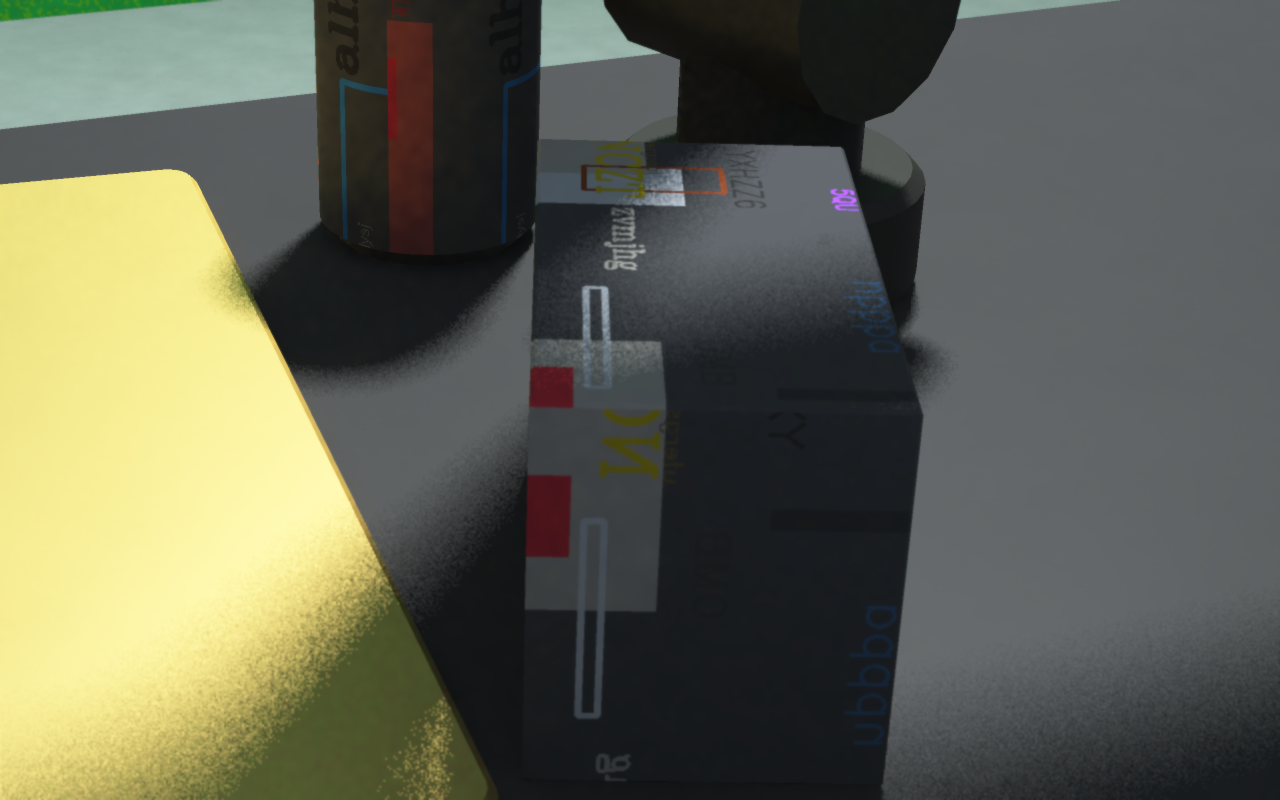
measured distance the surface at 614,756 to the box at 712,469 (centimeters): 7
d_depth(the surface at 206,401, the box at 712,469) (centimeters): 14
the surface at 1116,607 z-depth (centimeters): 50
